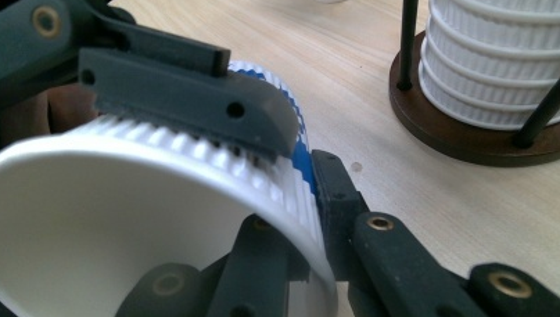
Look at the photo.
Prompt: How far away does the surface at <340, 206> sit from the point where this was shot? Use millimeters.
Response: 79

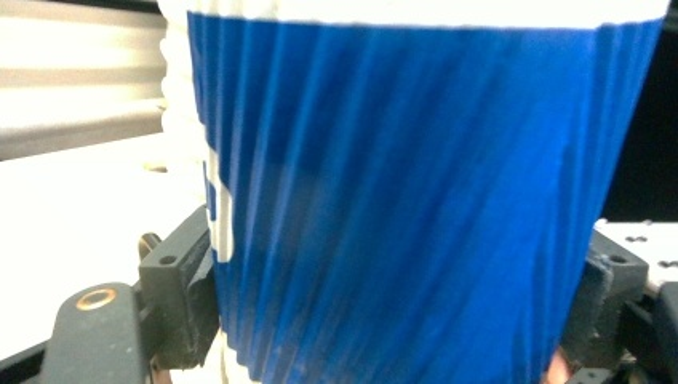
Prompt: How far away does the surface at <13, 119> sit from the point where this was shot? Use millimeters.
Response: 1305

